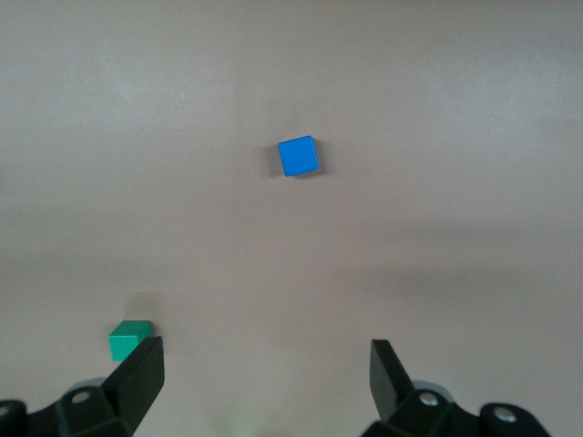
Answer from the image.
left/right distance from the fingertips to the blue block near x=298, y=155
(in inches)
Right: 0.8 inches
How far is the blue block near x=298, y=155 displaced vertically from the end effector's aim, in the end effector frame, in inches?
Up: 4.4 inches
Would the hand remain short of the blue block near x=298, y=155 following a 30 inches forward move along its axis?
No
